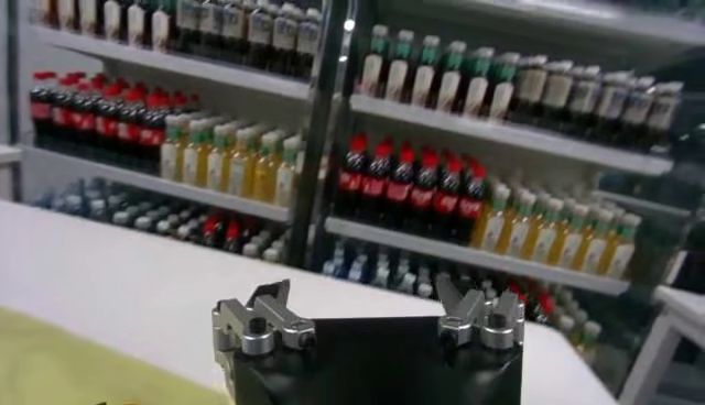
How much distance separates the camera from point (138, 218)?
3.801 feet

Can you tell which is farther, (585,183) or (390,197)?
(585,183)

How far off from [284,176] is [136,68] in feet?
2.586

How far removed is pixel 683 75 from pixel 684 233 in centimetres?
49.0

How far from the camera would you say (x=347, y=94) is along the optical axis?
969 mm

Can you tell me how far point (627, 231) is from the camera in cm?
100.5

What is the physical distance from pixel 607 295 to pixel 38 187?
75.28 inches

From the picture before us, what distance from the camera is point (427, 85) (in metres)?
0.996

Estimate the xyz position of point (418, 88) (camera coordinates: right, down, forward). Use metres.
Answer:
(0.171, -0.321, 1.001)

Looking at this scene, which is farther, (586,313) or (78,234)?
(586,313)

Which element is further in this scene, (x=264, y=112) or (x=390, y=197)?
(x=264, y=112)

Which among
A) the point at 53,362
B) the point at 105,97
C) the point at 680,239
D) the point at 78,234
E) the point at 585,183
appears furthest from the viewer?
the point at 585,183

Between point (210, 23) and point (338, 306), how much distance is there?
2.984 ft

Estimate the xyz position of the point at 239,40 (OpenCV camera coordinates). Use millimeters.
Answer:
(-334, -469, 1027)

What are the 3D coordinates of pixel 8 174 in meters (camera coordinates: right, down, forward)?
(-0.860, -0.073, 0.885)

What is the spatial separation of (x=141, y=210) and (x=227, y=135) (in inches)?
17.30

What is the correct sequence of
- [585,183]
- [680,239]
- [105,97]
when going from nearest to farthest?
[680,239]
[105,97]
[585,183]

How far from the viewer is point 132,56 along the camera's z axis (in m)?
1.032

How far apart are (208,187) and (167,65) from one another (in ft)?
1.193

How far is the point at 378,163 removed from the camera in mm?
1047

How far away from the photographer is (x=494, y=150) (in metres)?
1.280

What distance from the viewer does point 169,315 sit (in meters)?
0.403

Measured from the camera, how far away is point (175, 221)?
1.183 m
